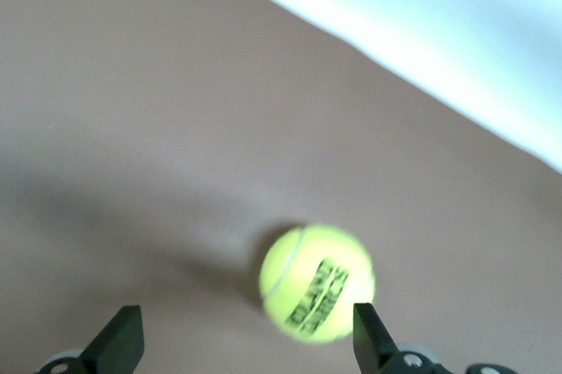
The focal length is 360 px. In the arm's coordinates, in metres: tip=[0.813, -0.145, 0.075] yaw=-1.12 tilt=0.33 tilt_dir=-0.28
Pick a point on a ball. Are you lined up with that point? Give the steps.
Ball: at (316, 272)
Spot straight below the gripper: (230, 291)
Gap right in the picture ≈ 0.038 m
Gap up in the picture ≈ 0.017 m
Picture right, in the arm's axes = (cos(yaw), sin(yaw)) = (cos(-1.12), sin(-1.12)) = (0.436, -0.900)
Picture up, in the arm's axes = (-sin(yaw), cos(yaw)) = (0.900, 0.436)
Move = gap right × picture right + gap up × picture up = 0.038 × (0.436, -0.900) + 0.017 × (0.900, 0.436) = (0.032, -0.027) m
Goal = tip + move = (0.813, -0.145) + (0.032, -0.027) = (0.845, -0.172) m
Distance to move = √(0.032² + (-0.027)²) = 0.042 m
Lined up (within 0.02 m)? 0.042 ≥ 0.02, so no
